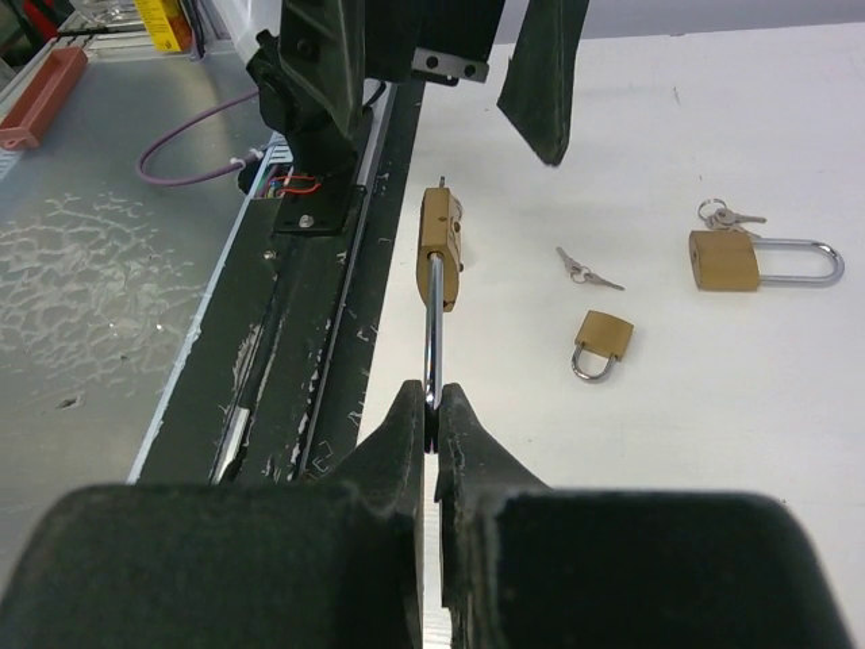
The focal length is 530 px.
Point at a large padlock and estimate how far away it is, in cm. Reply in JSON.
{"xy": [722, 261], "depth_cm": 42.7}
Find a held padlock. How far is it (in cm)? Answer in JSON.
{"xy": [439, 244], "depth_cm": 14.9}
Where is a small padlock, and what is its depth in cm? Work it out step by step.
Position in the image: (604, 335)
Edge pixels: (588, 382), (611, 315)
Apparent size = sqrt((611 - 588)^2 + (382 - 315)^2) = 71 px
True size: about 5.7 cm
Distance = focal length * true size / apparent size = 530 * 5.7 / 71 = 42.5 cm
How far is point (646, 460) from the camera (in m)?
0.362
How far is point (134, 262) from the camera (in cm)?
52.8
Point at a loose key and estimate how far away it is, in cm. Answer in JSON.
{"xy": [588, 269], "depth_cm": 45.6}
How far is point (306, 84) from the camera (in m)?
0.219
